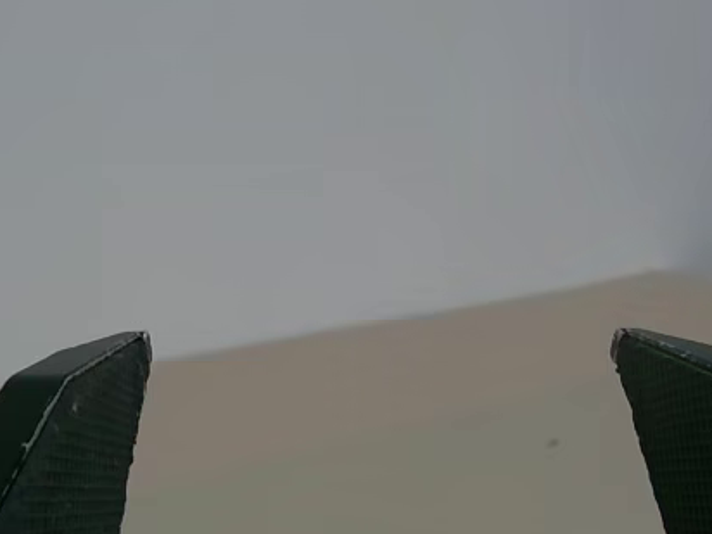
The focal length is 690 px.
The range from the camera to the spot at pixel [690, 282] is 86.7 centimetres.
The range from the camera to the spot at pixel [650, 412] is 9.4 centimetres.
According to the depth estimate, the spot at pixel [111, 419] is 8.4 centimetres from the camera.
